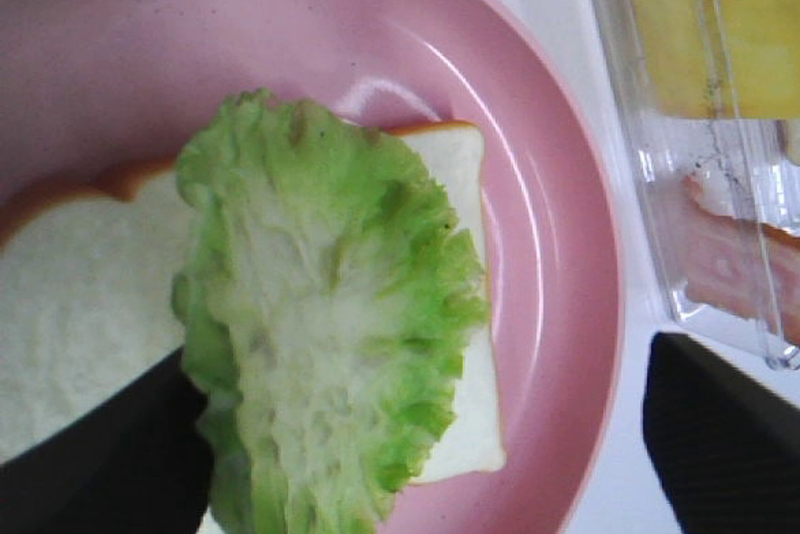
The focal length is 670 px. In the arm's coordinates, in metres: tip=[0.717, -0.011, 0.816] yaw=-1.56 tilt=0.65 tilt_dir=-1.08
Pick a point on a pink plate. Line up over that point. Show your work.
Pink plate: at (153, 14)
Spot straight below the gripper: (299, 314)
Offset right in the image ≈ -0.029 m
Offset up in the image ≈ 0.072 m
Image right, in the arm's axes = (cos(yaw), sin(yaw)) = (cos(-1.56), sin(-1.56)) = (0.011, -1.000)
Image up, in the arm's axes = (-sin(yaw), cos(yaw)) = (1.000, 0.011)
Move = offset right × image right + offset up × image up = -0.029 × (0.011, -1.000) + 0.072 × (1.000, 0.011) = (0.072, 0.030) m
New position = tip + move = (0.717, -0.011) + (0.072, 0.030) = (0.789, 0.019) m
Length of the move = √(0.072² + 0.030²) = 0.078 m
Lined up already (within 0.02 m)? 0.078 ≥ 0.02, so no
